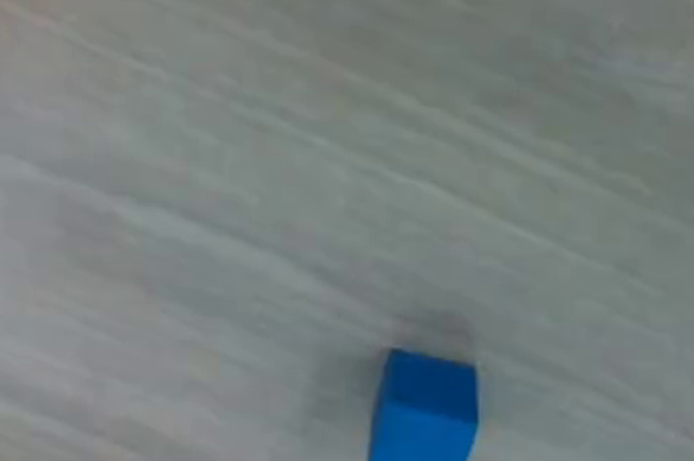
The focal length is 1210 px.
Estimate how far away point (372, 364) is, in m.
0.348
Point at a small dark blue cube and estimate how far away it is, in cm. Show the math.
Position in the image: (424, 410)
Edge pixels: (376, 409), (475, 432)
Size in pixels = √((475 − 376)² + (432 − 409)²) = 102 px
Actual size ≈ 2.7 cm
Distance from the camera = focal length × actual size ÷ size in pixels = 1210 × 2.7 ÷ 102 = 32.0 cm
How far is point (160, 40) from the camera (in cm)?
30.8
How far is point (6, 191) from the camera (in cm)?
33.2
